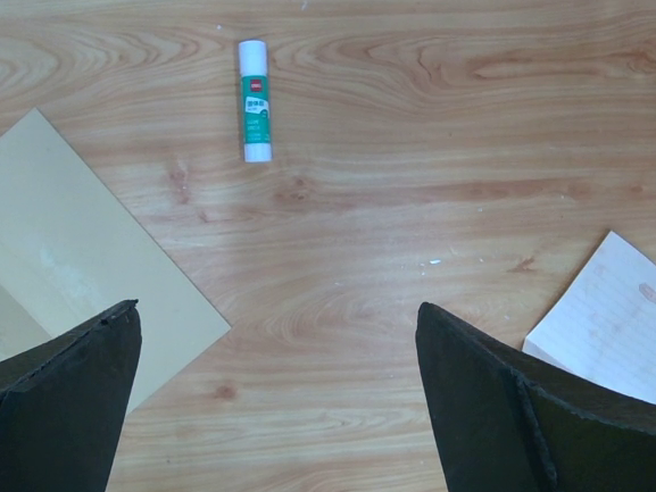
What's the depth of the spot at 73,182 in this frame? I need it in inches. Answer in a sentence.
I'd estimate 13.8 inches.
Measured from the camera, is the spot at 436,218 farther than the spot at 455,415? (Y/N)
Y.
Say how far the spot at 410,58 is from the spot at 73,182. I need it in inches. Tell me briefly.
About 10.7 inches, straight-line.
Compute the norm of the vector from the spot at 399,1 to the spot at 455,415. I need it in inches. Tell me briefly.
Estimated: 13.3 inches.
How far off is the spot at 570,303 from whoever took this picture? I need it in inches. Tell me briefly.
Around 16.8 inches.
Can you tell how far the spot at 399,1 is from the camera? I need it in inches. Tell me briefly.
About 14.7 inches from the camera.
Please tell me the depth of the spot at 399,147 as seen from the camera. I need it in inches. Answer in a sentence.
The depth is 15.3 inches.
